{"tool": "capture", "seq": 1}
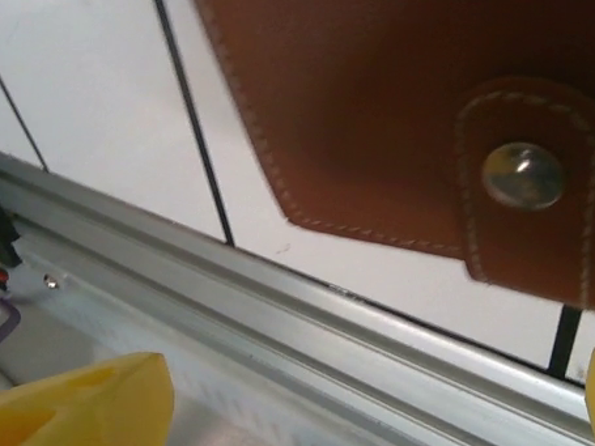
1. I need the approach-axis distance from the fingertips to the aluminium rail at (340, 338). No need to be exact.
~5 cm
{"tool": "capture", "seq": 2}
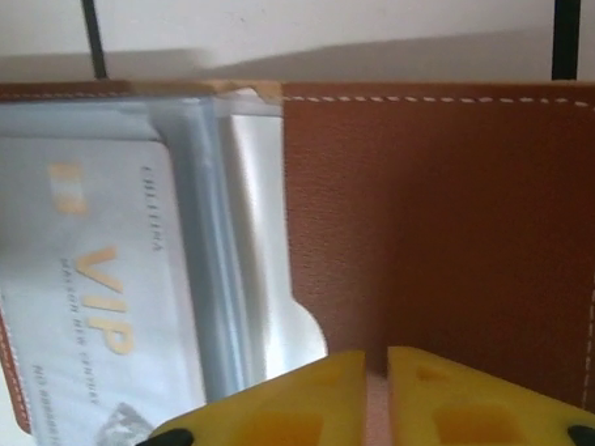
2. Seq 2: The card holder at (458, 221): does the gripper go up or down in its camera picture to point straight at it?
Up
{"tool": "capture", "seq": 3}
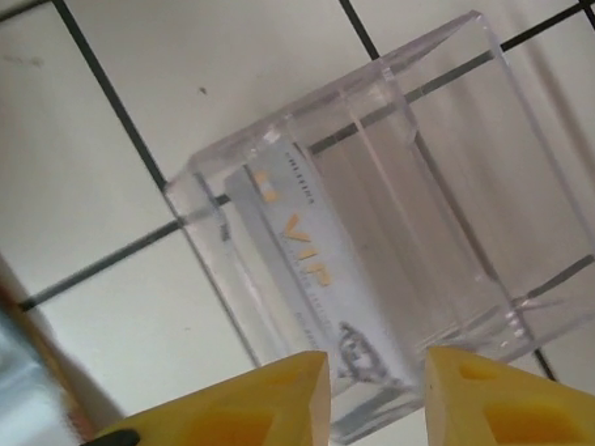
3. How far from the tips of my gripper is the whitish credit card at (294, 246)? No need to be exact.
~10 cm
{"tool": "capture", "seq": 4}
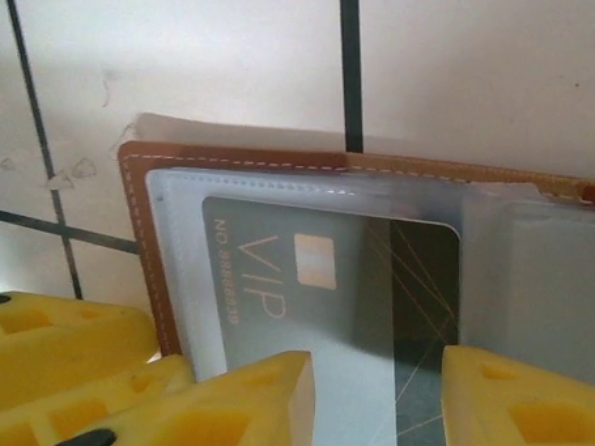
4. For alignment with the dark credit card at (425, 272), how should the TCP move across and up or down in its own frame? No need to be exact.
1 cm right, 2 cm up
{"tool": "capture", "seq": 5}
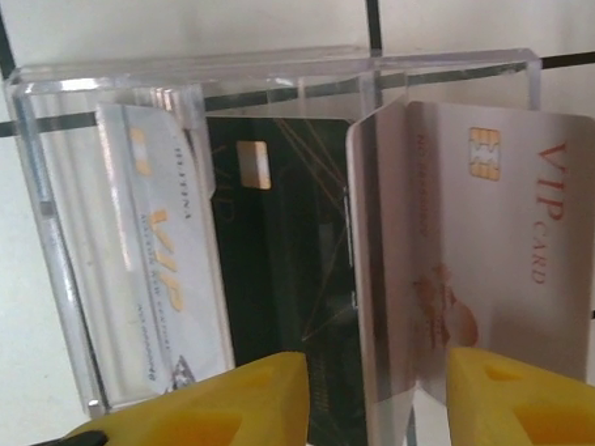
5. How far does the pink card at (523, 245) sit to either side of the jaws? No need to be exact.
3 cm right
